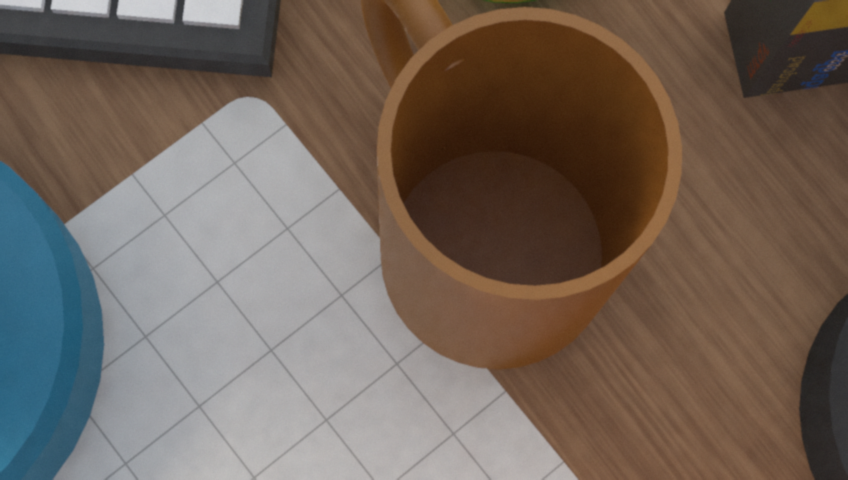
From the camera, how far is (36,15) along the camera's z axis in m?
0.392

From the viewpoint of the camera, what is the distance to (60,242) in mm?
358

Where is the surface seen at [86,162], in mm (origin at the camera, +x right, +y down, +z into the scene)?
(-99, -23, 397)

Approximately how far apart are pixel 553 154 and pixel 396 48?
0.055 meters

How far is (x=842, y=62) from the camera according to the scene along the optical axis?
1.272ft

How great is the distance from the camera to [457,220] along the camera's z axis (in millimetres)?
391

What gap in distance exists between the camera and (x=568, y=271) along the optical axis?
38.8 centimetres

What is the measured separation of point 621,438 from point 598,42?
0.128m

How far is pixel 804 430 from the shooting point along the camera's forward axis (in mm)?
376

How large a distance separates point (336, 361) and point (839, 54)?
0.166 m

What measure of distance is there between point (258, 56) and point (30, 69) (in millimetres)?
70

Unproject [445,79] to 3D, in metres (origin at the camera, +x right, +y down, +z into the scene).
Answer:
(0.005, -0.038, 0.323)

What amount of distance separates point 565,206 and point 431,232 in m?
0.040

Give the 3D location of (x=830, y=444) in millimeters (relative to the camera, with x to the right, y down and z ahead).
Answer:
(107, 54, 356)

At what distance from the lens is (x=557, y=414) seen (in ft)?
1.254

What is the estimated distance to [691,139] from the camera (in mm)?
403

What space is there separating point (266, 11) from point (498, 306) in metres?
0.141

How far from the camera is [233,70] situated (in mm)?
399
